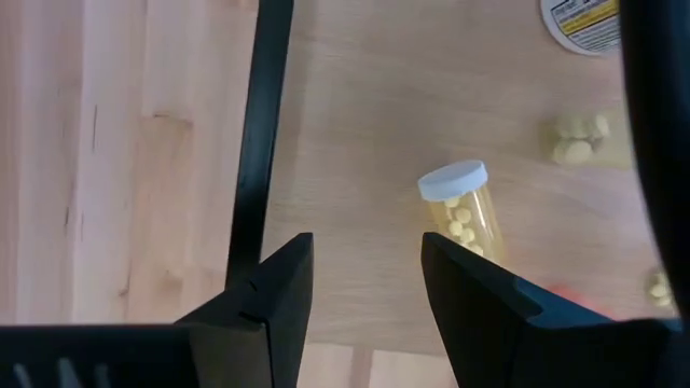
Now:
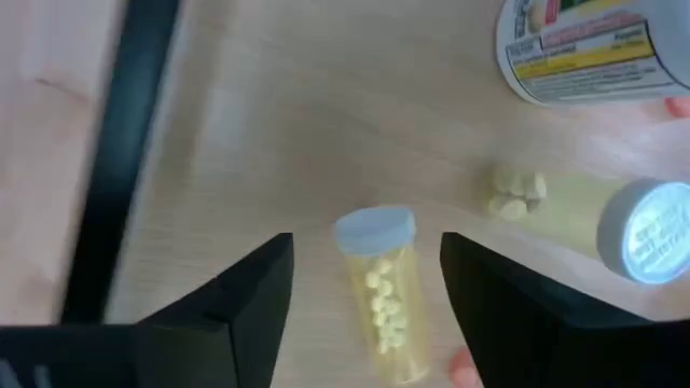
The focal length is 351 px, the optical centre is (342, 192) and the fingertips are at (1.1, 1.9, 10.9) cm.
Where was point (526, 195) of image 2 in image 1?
[589, 136]
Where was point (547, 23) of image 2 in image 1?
out of view
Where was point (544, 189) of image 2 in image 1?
[606, 127]
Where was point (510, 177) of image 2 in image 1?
[571, 123]
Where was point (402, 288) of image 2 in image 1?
[478, 221]
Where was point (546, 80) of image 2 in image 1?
[591, 30]
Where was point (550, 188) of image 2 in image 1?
[611, 125]
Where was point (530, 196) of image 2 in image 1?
[594, 135]
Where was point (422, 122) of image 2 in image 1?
[482, 87]
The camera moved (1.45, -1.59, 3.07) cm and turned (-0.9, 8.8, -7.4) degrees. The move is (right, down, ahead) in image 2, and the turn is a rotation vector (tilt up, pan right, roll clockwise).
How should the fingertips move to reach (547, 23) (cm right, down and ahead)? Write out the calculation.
Match in image 1: out of view, so can't triangulate
Estimated depth ≈ 10.7 cm
Right of the camera = (x - centre x) * depth / focal length = (547 - 342) * 10.7 / 351 = 6.2 cm
Down from the camera = (y - centre y) * depth / focal length = (23 - 192) * 10.7 / 351 = -5.2 cm
Offset = (right, down, depth) - fingertips = (6.2, -5.2, 10.7) - (1.1, 1.9, 10.9) = (5.1, -7.1, -0.2) cm
Between the fingers? no
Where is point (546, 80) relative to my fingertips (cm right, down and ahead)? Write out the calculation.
Match in image 1: (591, 30)
Lens distortion: small
Corrected for the turn = (591, 30) rotated by (0.9, -8.8, 7.4) degrees = (536, 66)
Disparity in y = 66 - 80 = -14 px
Pixels from centre = 66 - 192 = -126 px
Depth = (focal length * move down - pixels from centre * move ahead) / disparity = (351 * (-1.59) - (-126) * 3.07) / (-14) = (-558.09 - (-386.82)) / (-14) = -171.27 / (-14) = 12.2 cm
Right of the camera ≈ 7.2 cm
Down from the camera ≈ -4.0 cm
Offset = (right, down, depth) - fingertips = (7.2, -4.0, 12.2) - (1.1, 1.9, 10.9) = (6.1, -5.9, 1.3) cm
Between the fingers? no
